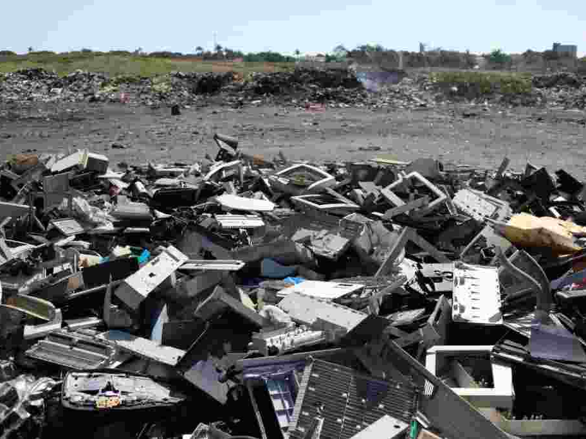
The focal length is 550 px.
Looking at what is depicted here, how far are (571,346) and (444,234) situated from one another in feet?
8.17

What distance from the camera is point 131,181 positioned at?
722cm

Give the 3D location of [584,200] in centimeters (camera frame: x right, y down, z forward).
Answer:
(360, -23, 677)

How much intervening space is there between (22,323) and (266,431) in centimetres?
206

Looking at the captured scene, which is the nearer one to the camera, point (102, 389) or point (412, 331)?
point (102, 389)

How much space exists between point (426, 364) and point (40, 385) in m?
2.38

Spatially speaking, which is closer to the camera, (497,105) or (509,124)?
(509,124)

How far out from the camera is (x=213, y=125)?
1688 cm

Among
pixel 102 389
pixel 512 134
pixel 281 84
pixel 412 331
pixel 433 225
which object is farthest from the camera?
pixel 281 84

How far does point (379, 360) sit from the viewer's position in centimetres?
326

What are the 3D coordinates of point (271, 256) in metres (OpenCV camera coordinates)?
(-0.19, 0.32, 4.75)

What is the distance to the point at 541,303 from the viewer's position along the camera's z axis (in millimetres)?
3727

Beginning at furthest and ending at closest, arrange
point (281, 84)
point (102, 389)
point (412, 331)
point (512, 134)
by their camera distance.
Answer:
point (281, 84) → point (512, 134) → point (412, 331) → point (102, 389)

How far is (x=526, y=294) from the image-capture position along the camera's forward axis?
407cm

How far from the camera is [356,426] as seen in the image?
285 cm

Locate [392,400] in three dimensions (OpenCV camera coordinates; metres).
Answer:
(0.54, 0.99, 2.99)

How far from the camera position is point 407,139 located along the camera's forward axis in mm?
14702

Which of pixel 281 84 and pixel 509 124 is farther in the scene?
pixel 281 84

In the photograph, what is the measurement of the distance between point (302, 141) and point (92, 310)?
1069cm

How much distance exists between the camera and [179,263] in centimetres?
409

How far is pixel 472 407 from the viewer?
284 cm

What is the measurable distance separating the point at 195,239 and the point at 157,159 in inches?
275

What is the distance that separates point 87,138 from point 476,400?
13406 millimetres
